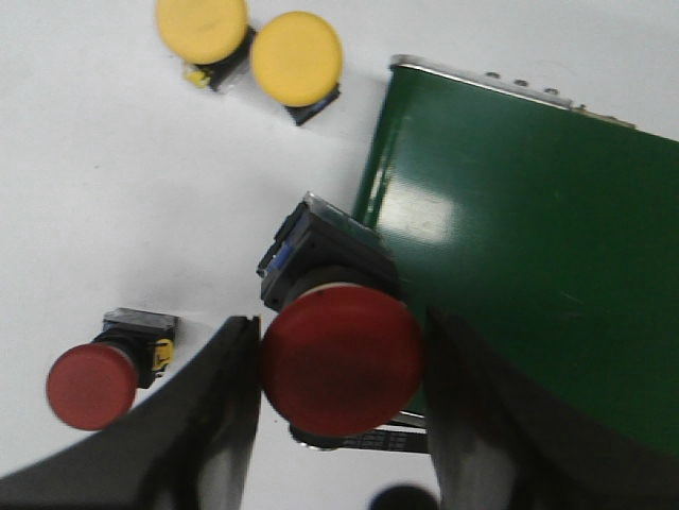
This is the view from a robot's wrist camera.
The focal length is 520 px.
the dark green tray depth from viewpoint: 23.9 cm.
